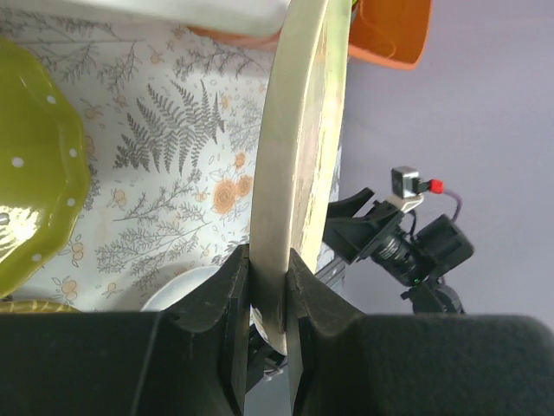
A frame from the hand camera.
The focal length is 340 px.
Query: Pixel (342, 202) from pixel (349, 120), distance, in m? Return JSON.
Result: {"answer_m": 0.301}
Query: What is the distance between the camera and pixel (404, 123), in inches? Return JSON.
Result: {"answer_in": 27.2}
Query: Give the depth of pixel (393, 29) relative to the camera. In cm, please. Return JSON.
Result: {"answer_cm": 52.6}
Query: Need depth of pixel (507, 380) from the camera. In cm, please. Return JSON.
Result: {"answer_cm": 3.0}
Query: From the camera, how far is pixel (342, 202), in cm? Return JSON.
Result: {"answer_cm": 52.9}
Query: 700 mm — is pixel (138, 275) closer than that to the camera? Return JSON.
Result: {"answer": true}
